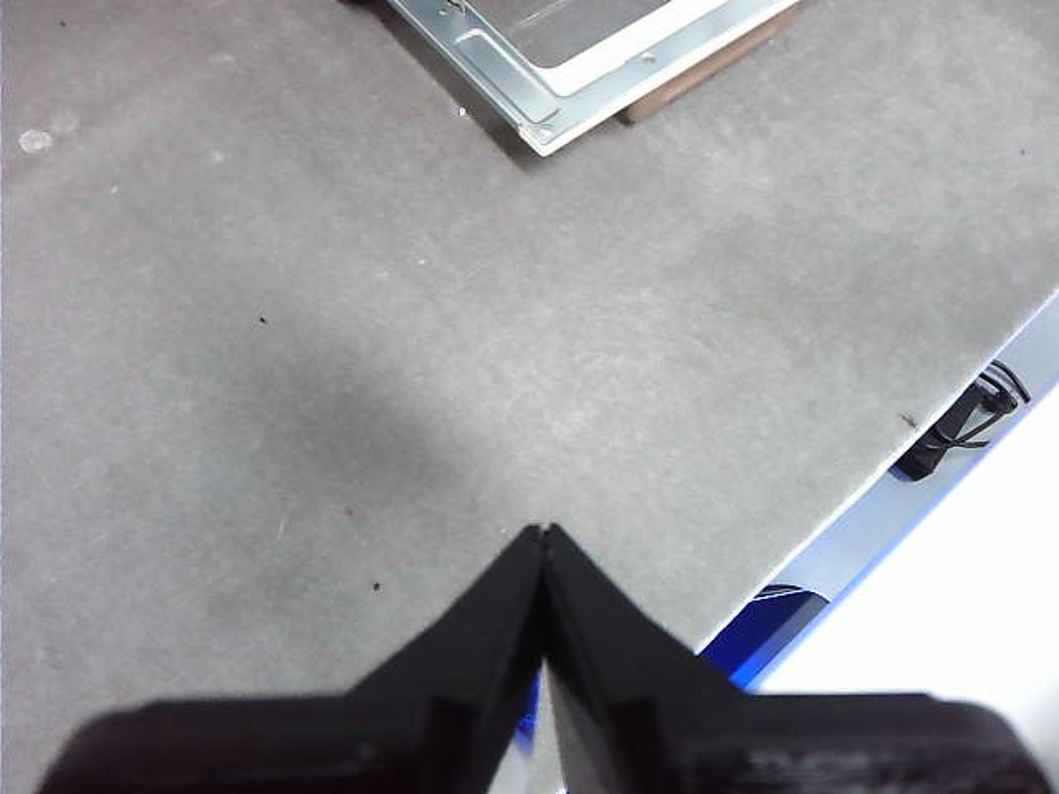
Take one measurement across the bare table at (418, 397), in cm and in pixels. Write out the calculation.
Actual size ≈ 46.0 cm
Edge pixels: (10, 397), (950, 397)
Apparent size = 950 - 10 = 940 px
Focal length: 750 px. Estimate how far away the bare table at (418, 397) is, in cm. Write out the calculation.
Depth = focal length * actual size / apparent size = 750 * 46.0 / 940 = 36.7 cm
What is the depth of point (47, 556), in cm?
32.6
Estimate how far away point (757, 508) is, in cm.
35.8
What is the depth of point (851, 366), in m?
0.391
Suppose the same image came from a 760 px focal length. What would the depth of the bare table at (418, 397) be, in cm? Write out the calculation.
Depth = focal length * actual size / apparent size = 760 * 46.0 / 940 = 37.2 cm
